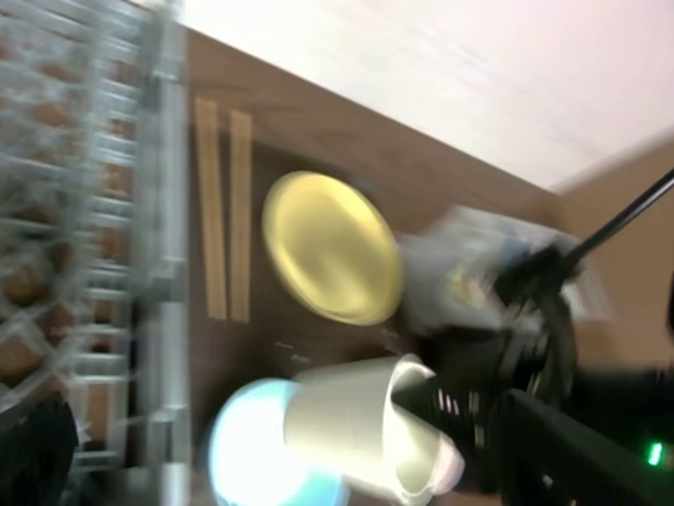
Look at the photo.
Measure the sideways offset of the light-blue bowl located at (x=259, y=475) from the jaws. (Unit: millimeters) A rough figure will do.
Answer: 14 millimetres left
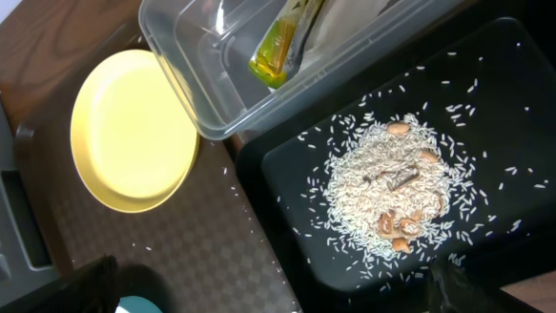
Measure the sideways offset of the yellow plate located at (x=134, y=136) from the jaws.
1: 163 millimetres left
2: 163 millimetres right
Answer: 1: 163 millimetres left
